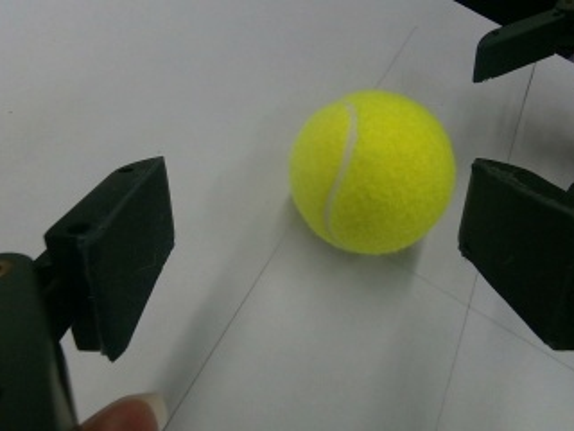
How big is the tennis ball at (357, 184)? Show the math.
True size ≈ 6.2 cm
Edges: (313, 229), (429, 114)
Size in the image = √((429 - 313)² + (229 - 114)²) = 163 px
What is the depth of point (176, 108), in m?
0.198
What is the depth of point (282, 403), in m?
0.146
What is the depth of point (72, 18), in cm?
20.8
